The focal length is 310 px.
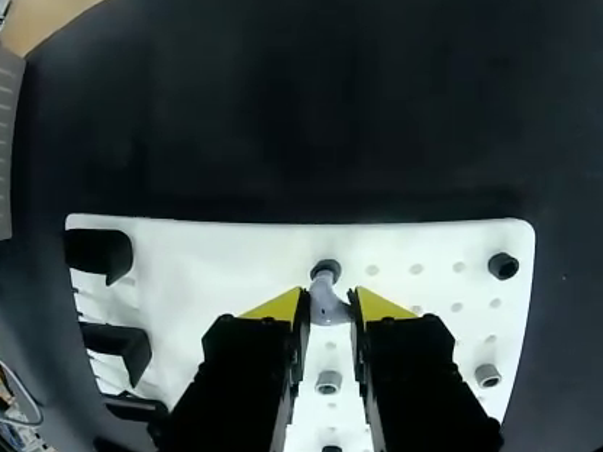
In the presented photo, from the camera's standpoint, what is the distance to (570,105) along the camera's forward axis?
0.103 metres

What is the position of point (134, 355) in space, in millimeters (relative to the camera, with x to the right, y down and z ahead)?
(-97, 77, 146)

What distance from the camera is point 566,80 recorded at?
3.99 inches

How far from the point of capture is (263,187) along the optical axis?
0.148 meters

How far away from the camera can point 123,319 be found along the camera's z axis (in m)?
0.177

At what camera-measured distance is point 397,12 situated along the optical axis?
12.1cm

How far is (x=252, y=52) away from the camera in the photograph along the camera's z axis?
143 mm

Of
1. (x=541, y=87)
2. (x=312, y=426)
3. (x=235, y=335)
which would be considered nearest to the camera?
(x=235, y=335)

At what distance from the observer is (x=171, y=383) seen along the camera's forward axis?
0.173 meters

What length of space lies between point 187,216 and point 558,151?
198mm

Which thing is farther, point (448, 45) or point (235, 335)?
point (448, 45)

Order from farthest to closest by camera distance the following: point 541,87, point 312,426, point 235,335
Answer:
point 312,426 > point 541,87 > point 235,335

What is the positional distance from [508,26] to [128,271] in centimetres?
25.4

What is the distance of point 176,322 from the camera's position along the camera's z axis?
0.164m

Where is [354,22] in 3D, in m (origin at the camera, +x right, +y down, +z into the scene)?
(0.024, -0.102, 0.128)

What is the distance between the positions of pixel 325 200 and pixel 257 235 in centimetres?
3.6

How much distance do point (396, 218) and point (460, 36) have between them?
0.319 ft

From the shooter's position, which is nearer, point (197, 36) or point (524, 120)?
point (524, 120)

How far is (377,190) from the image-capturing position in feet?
0.440

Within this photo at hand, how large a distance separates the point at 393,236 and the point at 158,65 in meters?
0.171

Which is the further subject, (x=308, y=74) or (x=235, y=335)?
(x=308, y=74)

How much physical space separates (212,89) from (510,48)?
0.530 feet

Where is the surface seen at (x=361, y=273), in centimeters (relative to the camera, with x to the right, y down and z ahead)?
(2.6, 2.1, 13.5)
